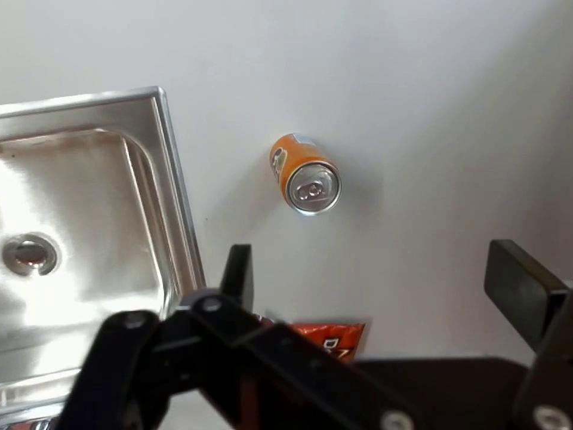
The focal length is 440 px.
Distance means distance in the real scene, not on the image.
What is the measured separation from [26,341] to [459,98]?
657 mm

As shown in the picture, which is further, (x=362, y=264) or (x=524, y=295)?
(x=362, y=264)

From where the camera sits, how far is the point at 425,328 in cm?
62.3

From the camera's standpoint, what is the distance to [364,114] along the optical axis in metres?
0.48

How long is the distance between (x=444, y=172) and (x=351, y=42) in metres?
0.20

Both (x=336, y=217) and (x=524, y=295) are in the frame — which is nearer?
(x=524, y=295)

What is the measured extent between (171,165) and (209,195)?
0.05 m

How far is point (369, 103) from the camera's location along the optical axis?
1.572 feet

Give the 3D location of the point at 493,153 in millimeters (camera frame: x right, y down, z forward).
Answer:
(251, -75, 528)

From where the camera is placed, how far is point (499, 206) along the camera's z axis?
55.9cm

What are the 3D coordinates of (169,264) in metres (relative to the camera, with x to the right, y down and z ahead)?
(-0.153, 0.065, 0.572)

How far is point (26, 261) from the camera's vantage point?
0.60m

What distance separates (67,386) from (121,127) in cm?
35.5

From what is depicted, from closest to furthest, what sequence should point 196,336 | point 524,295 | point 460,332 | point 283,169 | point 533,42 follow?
point 196,336 < point 524,295 < point 283,169 < point 533,42 < point 460,332

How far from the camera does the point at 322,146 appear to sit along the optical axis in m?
0.49

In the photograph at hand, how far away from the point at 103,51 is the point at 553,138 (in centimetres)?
52.0

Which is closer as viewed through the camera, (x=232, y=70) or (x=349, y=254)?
(x=232, y=70)

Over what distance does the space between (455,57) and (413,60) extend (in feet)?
0.16

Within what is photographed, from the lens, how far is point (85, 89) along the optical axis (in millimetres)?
430

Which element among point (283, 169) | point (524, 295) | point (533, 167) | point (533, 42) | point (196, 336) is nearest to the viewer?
point (196, 336)

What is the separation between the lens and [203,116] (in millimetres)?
458

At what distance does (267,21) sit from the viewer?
430 mm

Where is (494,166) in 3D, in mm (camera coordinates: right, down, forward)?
(256, -60, 535)
